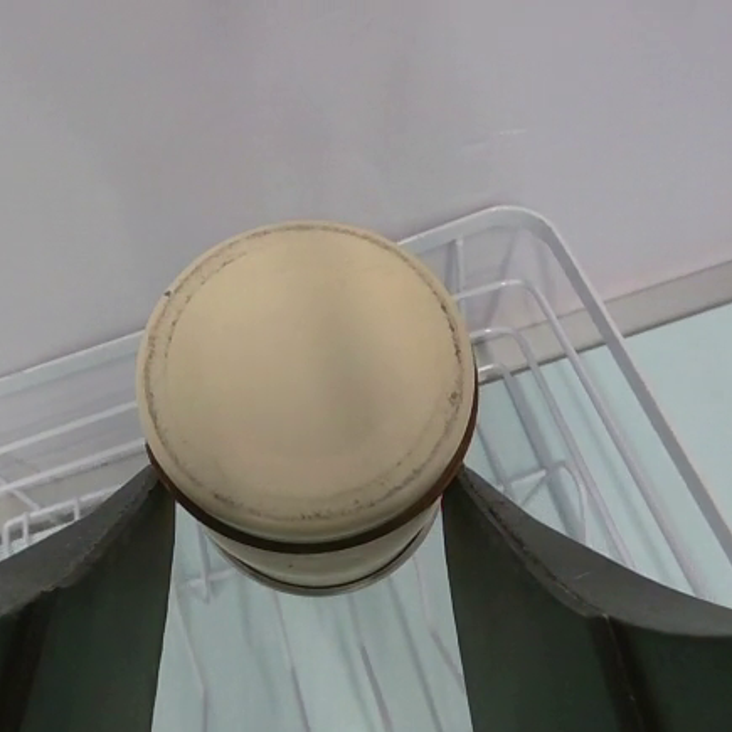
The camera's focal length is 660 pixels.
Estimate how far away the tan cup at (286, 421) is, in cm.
12.1
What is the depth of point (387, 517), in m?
0.113
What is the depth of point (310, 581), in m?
0.140
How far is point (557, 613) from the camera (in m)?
0.079
